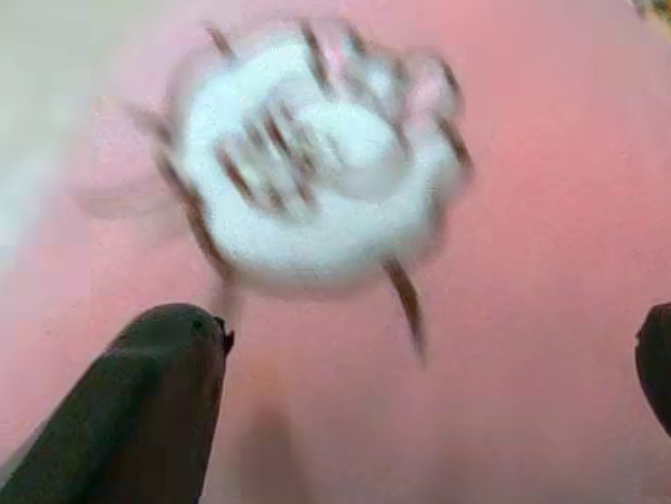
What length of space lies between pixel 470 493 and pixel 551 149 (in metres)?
0.08

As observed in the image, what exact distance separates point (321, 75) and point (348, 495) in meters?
0.10

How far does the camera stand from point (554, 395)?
0.13m

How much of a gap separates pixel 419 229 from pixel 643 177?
2.28 inches

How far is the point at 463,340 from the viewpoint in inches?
5.10

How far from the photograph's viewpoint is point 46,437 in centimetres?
6.6

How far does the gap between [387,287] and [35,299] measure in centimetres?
7.7

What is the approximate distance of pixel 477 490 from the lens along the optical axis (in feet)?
0.43

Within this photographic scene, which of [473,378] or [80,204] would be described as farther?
[80,204]

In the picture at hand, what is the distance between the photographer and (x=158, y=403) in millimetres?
74

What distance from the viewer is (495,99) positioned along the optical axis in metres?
0.16

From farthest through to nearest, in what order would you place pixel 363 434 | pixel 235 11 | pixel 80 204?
1. pixel 235 11
2. pixel 80 204
3. pixel 363 434

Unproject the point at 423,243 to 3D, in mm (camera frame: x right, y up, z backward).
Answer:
(19, 2, -135)

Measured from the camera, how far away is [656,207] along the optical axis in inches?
5.63

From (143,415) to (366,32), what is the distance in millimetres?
132

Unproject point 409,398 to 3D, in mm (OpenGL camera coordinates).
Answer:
(15, -30, -128)

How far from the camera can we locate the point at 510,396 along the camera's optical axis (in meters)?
0.13

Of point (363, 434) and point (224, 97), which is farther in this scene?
point (224, 97)

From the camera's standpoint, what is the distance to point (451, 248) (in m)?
0.14

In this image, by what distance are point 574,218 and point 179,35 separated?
0.12m

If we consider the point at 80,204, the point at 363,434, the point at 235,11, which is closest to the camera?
the point at 363,434

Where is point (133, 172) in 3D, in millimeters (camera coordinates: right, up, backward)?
(-47, 19, -155)

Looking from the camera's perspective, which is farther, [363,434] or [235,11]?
[235,11]
